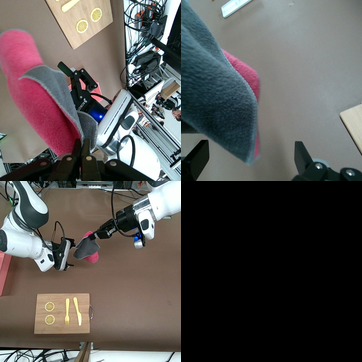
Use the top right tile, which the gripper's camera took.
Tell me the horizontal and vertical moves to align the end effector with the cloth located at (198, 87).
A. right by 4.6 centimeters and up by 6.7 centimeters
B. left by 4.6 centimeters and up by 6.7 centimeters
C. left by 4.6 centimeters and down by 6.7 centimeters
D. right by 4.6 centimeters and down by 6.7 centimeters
B
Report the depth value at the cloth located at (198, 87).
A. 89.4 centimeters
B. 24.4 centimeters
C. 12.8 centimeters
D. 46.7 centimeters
C
